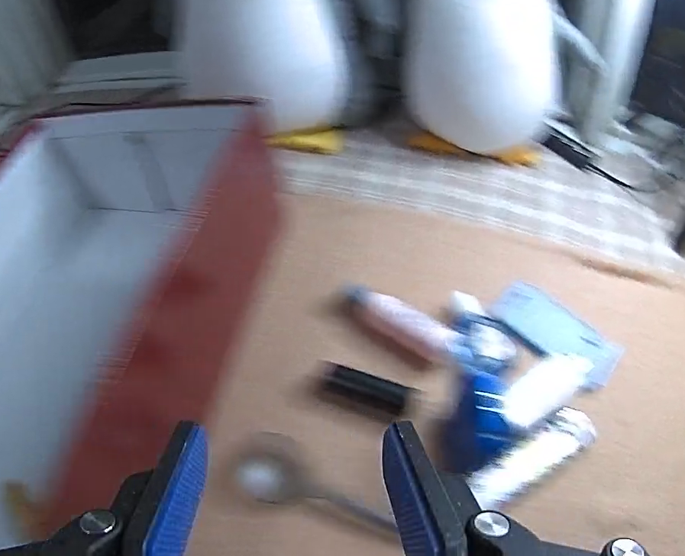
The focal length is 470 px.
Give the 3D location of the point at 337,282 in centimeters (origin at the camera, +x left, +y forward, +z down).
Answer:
(0.3, 30.5, 0.3)

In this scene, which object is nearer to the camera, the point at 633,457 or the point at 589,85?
the point at 633,457

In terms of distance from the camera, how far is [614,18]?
30.0cm

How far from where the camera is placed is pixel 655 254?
12.18 inches

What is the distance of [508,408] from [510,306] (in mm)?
81

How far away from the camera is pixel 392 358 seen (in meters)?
0.269

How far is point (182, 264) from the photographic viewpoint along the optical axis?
20.1 centimetres

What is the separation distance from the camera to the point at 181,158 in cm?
29.9

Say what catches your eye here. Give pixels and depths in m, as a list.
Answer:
- box (169, 287): 0.192 m
- white tube (536, 462): 0.216 m
- pink bottle (399, 325): 0.263 m
- black bar (364, 386): 0.244 m
- round metal scoop (265, 477): 0.218 m

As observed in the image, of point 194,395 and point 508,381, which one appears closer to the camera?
point 194,395

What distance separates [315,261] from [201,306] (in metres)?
0.109

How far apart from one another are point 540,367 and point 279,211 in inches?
7.82

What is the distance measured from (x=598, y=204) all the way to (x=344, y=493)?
11.70 inches

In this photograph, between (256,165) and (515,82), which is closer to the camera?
(256,165)

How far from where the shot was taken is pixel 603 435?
0.753 feet

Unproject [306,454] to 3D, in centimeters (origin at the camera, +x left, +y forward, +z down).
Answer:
(1.8, 23.5, 9.2)

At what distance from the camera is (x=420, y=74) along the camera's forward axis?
1.131ft

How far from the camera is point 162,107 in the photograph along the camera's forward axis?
10.48 inches
